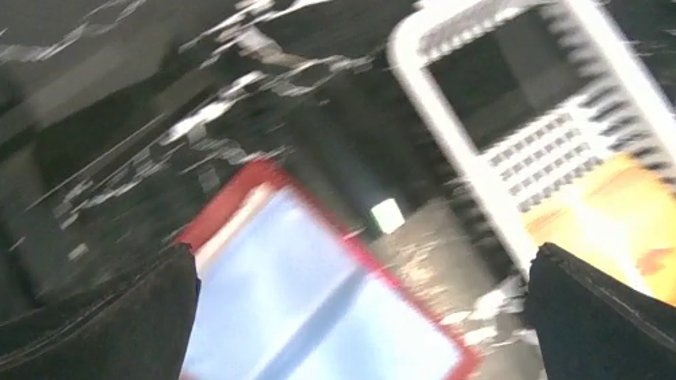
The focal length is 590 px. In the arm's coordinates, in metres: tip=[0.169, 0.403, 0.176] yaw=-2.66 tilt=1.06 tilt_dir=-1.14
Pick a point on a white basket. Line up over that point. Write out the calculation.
White basket: pixel (616, 118)
Where the gripper would land: (336, 271)
Error right in the picture ≈ 0.154 m
Error up in the picture ≈ 0.082 m
Picture right, in the arm's axes = (cos(yaw), sin(yaw)) = (cos(-2.66), sin(-2.66)) = (-0.886, -0.463)
Picture up, in the arm's axes = (-sin(yaw), cos(yaw)) = (0.463, -0.886)
Move = error right × picture right + error up × picture up = 0.154 × (-0.886, -0.463) + 0.082 × (0.463, -0.886) = (-0.098, -0.144) m
New position = tip + move = (0.169, 0.403) + (-0.098, -0.144) = (0.071, 0.259) m
Distance to move = √((-0.098)² + (-0.144)²) = 0.174 m
Lined up already (within 0.02 m)? 0.174 ≥ 0.02, so no
